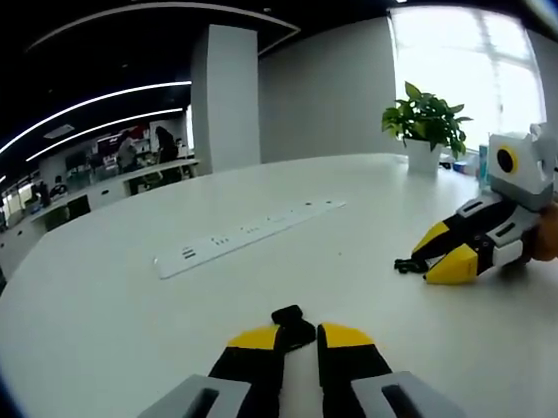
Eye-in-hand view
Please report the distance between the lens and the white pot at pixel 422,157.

~61.1 centimetres

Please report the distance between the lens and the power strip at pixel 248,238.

~23.8 centimetres

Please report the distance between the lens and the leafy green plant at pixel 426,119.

~54.0 centimetres

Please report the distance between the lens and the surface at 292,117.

~305.4 centimetres

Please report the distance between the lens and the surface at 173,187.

~59.7 centimetres

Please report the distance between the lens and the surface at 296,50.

~264.0 centimetres

